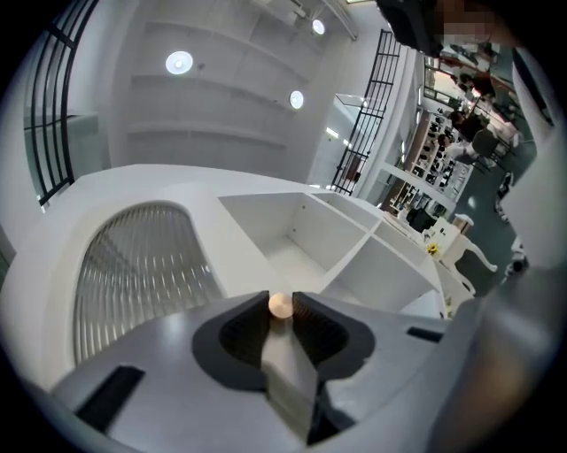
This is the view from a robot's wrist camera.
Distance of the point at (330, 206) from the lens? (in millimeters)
From the lens, the point at (330, 206) is about 506 mm away.

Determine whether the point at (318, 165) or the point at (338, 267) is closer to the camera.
Comparing the point at (318, 165) with the point at (338, 267), the nearer to the camera is the point at (338, 267).

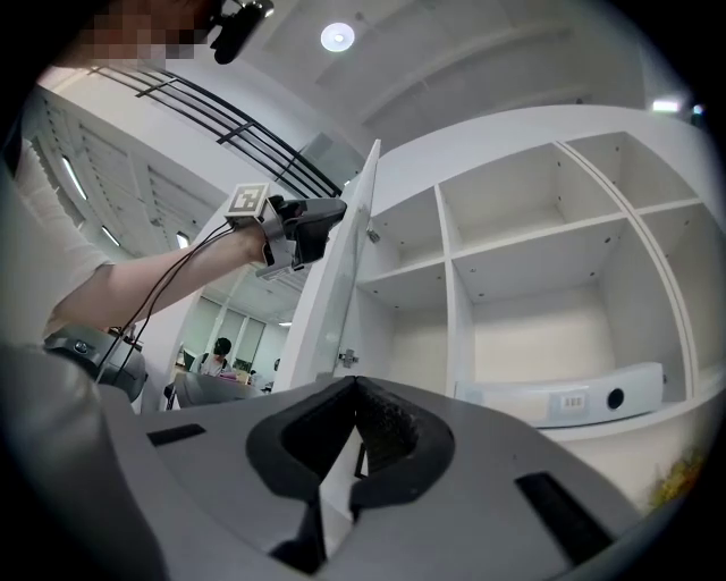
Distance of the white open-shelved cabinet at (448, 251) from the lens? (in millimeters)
From the lens, the white open-shelved cabinet at (448, 251) is about 342 mm away.

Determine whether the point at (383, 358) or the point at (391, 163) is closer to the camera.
Comparing the point at (383, 358) with the point at (391, 163), the nearer to the camera is the point at (383, 358).

